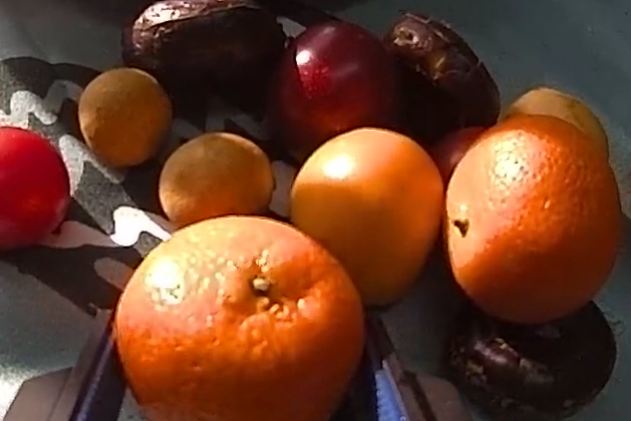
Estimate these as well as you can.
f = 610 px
**Question:** Scanning the photo from the right edge inward, does the small orange fruit at 237,325 show up earlier than the yellow fruit at 127,114?
**Answer:** yes

**Question:** Which arrow key, right or left, moves a cursor on this image from the yellow fruit at 127,114 toward the small orange fruit at 237,325?
**Answer:** right

**Question:** In a depth visualization where nearer surfaces are drawn brighter, which would appear darker, the yellow fruit at 127,114 or the small orange fruit at 237,325?
**Answer:** the yellow fruit

**Question:** Does the red cherry tomato at 5,195 fall inside the left half of the frame?
**Answer:** yes

